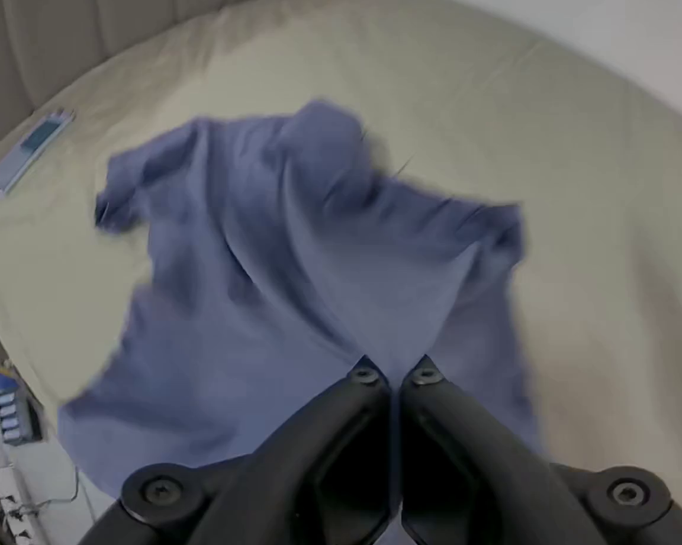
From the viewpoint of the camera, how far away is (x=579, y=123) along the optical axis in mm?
416

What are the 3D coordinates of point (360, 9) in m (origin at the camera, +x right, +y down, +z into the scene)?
(0.022, -0.557, 0.565)

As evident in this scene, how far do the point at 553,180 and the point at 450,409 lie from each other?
37.2 centimetres

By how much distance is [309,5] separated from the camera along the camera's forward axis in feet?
1.840

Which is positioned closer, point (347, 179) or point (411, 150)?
point (347, 179)

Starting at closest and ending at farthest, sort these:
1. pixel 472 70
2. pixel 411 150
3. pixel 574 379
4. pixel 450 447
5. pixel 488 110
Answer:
pixel 450 447
pixel 574 379
pixel 411 150
pixel 488 110
pixel 472 70

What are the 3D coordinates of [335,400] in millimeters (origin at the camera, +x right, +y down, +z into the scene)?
(-2, 34, 87)

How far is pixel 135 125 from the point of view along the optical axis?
33.1cm

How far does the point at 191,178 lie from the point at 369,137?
0.190m

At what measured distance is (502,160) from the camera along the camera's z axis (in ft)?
1.128

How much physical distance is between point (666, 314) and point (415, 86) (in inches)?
17.33

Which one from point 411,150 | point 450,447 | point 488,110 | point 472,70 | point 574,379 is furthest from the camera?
point 472,70

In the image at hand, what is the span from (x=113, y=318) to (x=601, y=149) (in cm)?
64.1

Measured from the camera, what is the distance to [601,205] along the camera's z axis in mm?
323

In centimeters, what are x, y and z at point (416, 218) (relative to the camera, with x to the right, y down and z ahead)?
(6.3, -4.5, 27.3)

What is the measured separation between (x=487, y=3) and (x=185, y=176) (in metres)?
0.989

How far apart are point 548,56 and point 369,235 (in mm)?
724

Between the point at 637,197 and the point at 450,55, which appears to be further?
the point at 450,55

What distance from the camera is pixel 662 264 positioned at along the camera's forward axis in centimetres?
28.3

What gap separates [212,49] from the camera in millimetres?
429

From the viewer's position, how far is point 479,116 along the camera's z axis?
38.2cm

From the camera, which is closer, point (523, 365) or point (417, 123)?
point (523, 365)

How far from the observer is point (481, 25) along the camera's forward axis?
607mm
